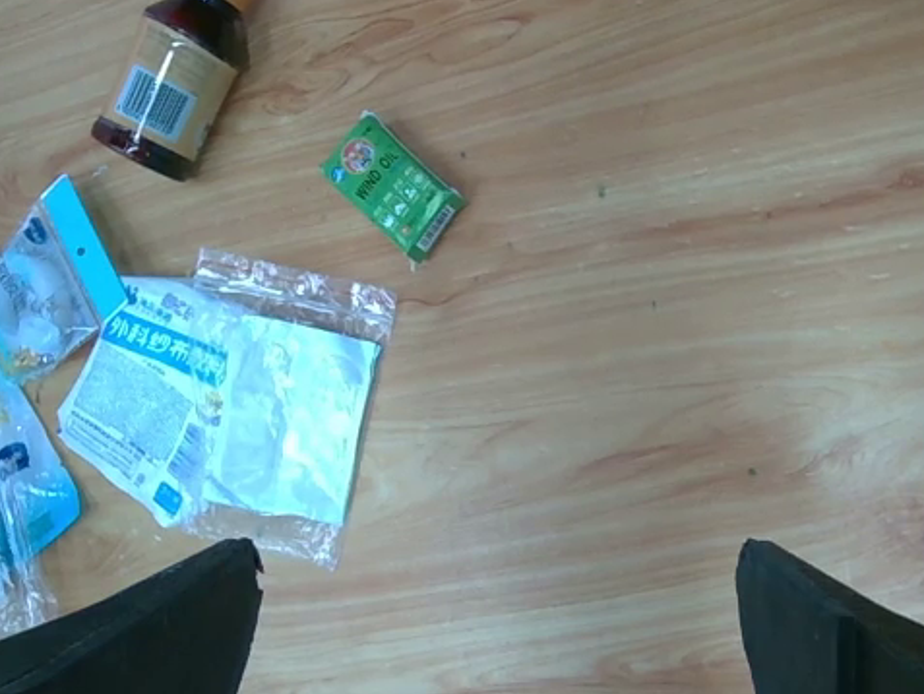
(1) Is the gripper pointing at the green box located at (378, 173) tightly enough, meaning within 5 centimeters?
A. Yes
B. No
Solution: B.
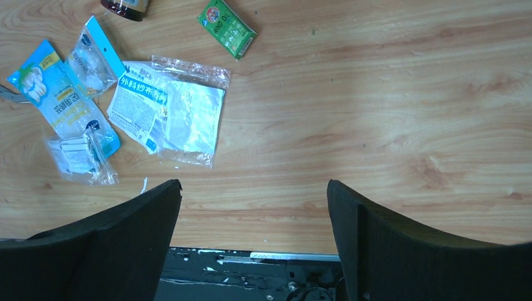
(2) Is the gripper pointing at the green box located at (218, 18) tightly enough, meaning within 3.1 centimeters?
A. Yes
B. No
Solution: B.
